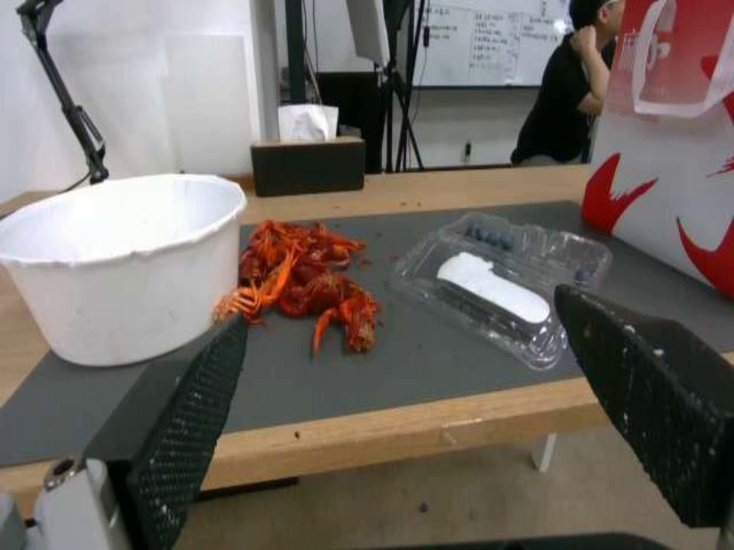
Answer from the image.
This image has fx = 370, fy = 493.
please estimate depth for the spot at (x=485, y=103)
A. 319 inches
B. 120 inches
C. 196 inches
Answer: B
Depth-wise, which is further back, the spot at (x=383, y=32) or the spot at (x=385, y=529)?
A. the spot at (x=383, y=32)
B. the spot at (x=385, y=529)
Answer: A
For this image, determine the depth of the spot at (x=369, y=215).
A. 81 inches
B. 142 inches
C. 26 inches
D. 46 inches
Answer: C
